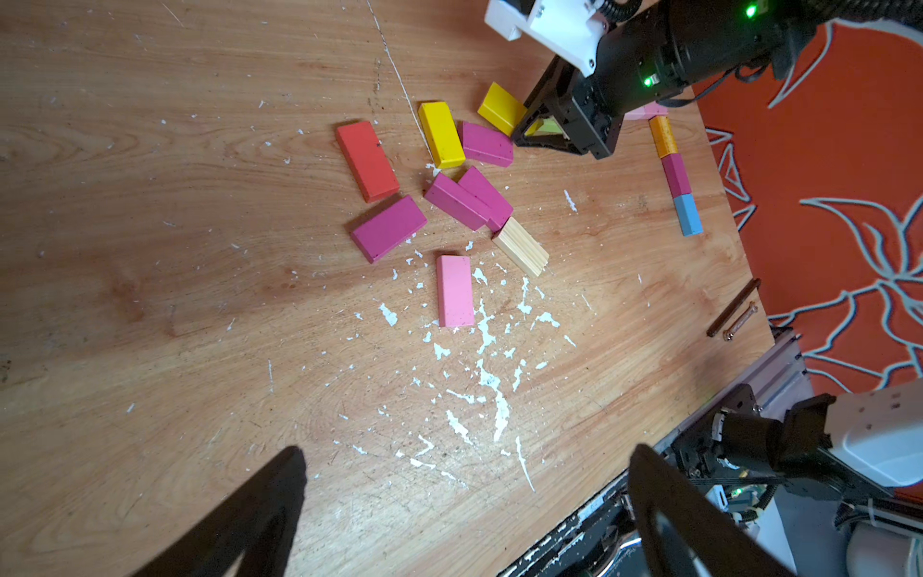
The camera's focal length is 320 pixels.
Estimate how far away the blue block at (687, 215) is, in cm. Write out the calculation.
Physical size ~ 5.7 cm
Edge pixels: (682, 195), (693, 234)
Size in the image = sqrt((693 - 682)**2 + (234 - 195)**2) = 41 px
Distance from the camera = focal length * physical size / size in the image = 320 * 5.7 / 41 = 44.5 cm
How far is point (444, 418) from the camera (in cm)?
27.8
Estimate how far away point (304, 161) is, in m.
0.26
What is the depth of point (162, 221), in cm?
21.7
